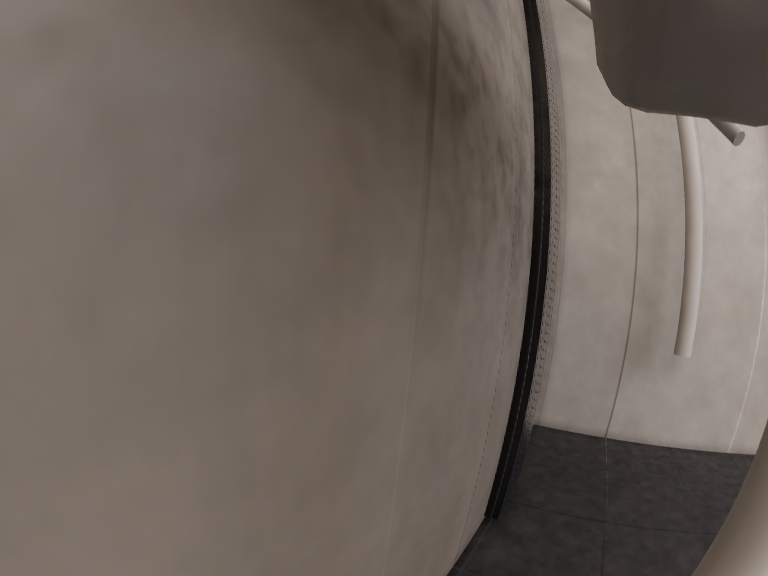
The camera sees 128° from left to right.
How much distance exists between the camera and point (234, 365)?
0.412 ft

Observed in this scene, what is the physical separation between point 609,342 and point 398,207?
1265mm

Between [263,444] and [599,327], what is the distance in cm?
133.1

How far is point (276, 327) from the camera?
0.468 ft

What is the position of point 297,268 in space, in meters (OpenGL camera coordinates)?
(-0.039, 0.009, -0.150)

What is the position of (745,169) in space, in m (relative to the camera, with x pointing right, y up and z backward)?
(1.417, 0.465, -0.739)

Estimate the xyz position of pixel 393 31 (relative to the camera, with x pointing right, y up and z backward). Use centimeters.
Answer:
(0.6, 17.4, -18.7)

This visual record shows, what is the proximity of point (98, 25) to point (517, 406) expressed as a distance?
77.9 cm

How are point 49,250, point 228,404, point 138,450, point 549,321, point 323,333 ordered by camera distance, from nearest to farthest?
point 49,250 < point 138,450 < point 228,404 < point 323,333 < point 549,321

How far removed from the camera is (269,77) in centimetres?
12.0

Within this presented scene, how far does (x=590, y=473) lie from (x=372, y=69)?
3.949 feet

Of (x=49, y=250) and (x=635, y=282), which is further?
(x=635, y=282)

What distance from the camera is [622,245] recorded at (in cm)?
107.8

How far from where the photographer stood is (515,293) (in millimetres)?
543

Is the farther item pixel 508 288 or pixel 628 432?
pixel 628 432

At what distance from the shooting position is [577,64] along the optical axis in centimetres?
111.2

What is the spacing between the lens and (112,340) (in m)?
0.084

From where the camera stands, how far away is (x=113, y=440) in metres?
0.082

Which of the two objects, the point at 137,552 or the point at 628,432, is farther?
the point at 628,432

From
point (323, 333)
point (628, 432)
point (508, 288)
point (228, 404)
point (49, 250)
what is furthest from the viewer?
point (628, 432)

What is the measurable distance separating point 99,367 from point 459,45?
37.2 centimetres

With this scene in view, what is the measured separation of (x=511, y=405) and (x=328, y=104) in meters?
0.682

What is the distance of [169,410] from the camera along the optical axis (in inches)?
3.99
